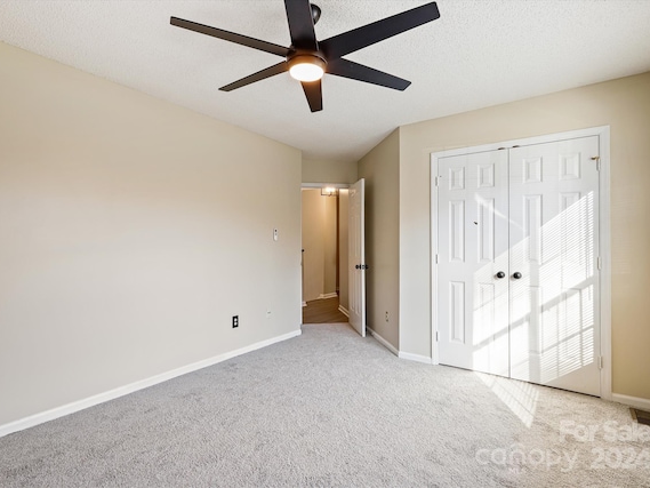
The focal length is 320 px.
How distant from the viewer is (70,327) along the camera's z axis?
88.1 inches

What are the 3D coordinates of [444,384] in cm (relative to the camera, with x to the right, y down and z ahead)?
(104, 123, 283)

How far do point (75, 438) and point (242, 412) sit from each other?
1.04 meters

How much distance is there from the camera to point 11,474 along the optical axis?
5.36 feet

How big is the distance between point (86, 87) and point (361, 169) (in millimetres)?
3446

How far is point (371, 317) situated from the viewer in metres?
4.42

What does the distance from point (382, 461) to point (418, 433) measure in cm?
39

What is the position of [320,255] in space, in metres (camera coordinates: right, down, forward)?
(-0.11, 0.25, 6.90)

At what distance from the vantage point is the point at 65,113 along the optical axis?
2.23 metres

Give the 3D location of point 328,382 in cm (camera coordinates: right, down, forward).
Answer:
(2, 123, 284)

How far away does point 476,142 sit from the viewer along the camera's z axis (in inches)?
121

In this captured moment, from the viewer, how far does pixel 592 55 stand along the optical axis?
2210 mm

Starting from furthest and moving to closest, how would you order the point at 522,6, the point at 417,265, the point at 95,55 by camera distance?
1. the point at 417,265
2. the point at 95,55
3. the point at 522,6

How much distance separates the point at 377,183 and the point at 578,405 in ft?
9.50

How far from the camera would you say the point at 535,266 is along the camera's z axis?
2.83 m

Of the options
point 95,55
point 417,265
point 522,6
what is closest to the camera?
point 522,6

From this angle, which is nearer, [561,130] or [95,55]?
[95,55]

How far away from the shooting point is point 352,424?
7.14 ft

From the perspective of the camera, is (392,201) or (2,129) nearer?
(2,129)

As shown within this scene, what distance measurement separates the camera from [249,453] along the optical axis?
187 centimetres

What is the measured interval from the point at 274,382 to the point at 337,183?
10.2 feet

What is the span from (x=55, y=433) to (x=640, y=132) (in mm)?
4603

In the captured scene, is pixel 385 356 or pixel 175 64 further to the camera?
pixel 385 356
